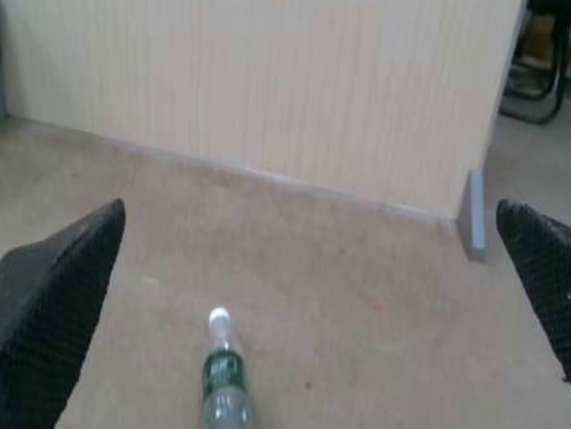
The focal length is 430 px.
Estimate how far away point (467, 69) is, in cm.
94.8
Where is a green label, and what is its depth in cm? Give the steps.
Position in the image: (224, 365)
Edges: (202, 376), (243, 373)
Apparent size = √((243 − 202)² + (376 − 373)²) = 41 px
Physical size ≈ 5.1 cm
Depth = focal length × physical size ÷ apparent size = 430 × 5.1 ÷ 41 = 53.5 cm
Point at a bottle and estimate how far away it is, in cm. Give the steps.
Position in the image: (227, 406)
Edges: (203, 383), (244, 376)
Apparent size = √((244 − 203)² + (383 − 376)²) = 42 px
Physical size ≈ 5.1 cm
Depth = focal length × physical size ÷ apparent size = 430 × 5.1 ÷ 42 = 52.2 cm
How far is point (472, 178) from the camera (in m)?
1.01
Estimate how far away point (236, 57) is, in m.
1.04
